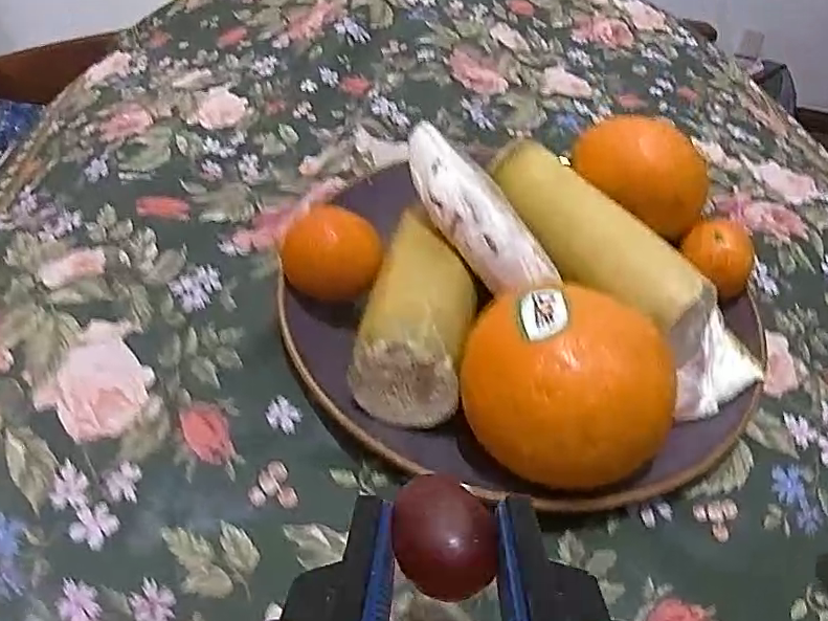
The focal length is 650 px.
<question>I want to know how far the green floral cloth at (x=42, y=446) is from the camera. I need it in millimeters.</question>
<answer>180 millimeters</answer>
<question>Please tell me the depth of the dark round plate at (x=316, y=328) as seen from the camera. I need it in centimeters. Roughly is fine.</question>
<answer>23 centimeters</answer>
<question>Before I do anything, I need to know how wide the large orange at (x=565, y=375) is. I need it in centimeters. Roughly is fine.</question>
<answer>6 centimeters</answer>
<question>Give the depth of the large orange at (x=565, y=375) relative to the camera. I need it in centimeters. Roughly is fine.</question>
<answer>17 centimeters</answer>
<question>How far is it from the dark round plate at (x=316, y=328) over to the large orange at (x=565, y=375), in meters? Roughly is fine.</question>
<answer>0.10 meters</answer>
